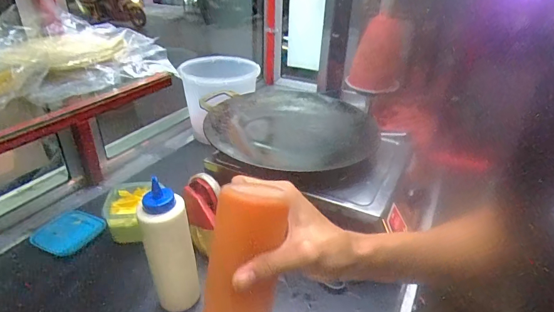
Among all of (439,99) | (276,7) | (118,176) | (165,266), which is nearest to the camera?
(165,266)

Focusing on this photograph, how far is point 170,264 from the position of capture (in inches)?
18.18

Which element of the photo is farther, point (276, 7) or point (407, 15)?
point (276, 7)

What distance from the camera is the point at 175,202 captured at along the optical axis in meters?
0.438

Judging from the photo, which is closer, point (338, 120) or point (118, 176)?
point (338, 120)

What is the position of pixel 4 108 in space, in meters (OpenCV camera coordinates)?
(-0.297, -0.052, 0.383)

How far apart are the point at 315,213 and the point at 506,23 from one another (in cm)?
89.9

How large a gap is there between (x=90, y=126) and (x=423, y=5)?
2.616 feet

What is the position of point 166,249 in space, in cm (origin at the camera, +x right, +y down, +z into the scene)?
(-14.1, 11.9, 44.9)

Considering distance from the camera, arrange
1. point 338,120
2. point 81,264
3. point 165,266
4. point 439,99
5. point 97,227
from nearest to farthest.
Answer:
point 165,266 < point 81,264 < point 97,227 < point 338,120 < point 439,99

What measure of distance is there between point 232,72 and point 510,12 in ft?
2.411

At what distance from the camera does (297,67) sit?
1.311 meters

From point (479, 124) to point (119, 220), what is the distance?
0.911 m

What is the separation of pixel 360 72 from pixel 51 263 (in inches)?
28.61

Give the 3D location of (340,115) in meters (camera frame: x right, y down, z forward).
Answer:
(0.133, -0.085, 0.737)

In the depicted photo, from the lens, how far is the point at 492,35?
36.05 inches

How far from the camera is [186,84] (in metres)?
0.770

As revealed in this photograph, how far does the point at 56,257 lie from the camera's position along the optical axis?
1.916ft

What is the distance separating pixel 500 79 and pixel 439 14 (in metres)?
0.262

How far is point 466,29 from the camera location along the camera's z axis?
900 millimetres

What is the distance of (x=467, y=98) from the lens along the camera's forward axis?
0.944m

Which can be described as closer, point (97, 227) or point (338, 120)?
point (97, 227)

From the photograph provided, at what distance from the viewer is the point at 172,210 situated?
42.8 centimetres
